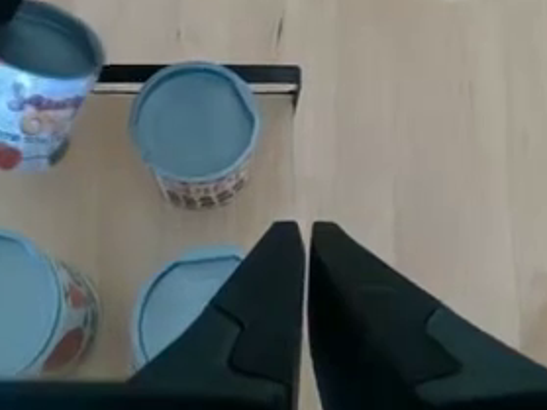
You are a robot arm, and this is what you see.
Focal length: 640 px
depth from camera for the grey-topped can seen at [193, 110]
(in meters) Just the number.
0.323
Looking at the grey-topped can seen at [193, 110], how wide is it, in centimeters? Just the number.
6.2
